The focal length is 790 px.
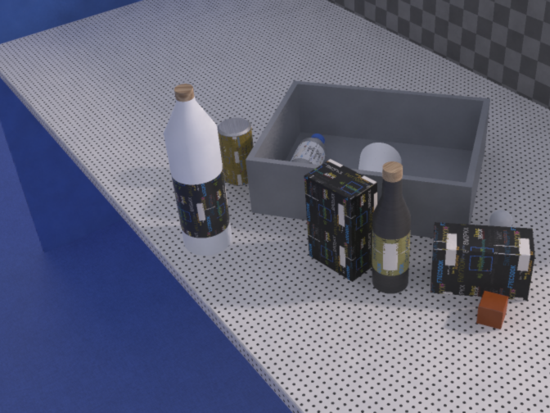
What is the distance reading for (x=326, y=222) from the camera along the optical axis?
4.225 ft

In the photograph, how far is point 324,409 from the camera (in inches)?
43.73

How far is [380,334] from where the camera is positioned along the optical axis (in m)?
1.215

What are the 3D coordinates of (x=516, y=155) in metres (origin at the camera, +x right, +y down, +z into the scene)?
(0.486, -0.103, 1.572)

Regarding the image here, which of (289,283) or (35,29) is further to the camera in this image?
(35,29)

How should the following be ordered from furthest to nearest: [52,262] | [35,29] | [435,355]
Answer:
1. [52,262]
2. [35,29]
3. [435,355]

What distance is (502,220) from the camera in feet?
4.466

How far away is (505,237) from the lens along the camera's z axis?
1.230 metres

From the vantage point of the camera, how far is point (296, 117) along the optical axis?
1.652 meters

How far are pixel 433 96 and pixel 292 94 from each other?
11.11 inches

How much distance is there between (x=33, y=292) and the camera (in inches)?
95.97

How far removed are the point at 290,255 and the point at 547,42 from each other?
733 mm

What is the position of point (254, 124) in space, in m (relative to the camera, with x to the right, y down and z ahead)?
(-0.044, -0.182, 1.741)

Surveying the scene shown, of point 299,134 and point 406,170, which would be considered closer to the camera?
point 406,170

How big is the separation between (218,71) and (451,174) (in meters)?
0.698

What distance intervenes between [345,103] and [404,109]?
4.81 inches

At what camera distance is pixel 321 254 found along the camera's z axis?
1.344 m

